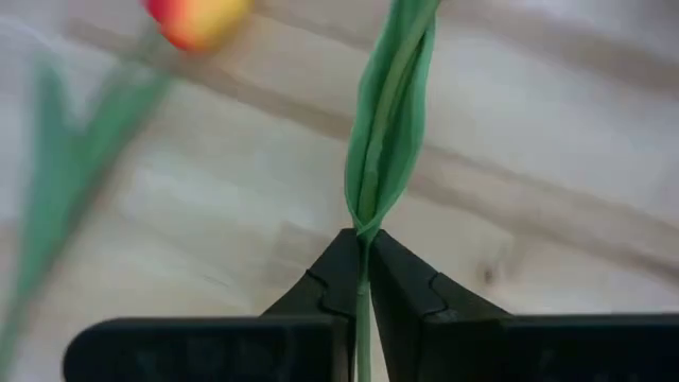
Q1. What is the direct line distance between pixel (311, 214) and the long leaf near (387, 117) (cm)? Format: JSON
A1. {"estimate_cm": 7.1}

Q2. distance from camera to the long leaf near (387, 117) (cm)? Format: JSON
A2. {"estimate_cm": 10.4}

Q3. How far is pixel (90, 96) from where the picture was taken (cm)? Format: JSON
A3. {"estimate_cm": 17.1}

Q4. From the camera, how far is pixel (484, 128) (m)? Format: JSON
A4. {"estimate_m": 0.158}

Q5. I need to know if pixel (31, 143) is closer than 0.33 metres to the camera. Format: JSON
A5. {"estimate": true}

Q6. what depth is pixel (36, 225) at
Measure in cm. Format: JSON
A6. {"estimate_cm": 16.7}

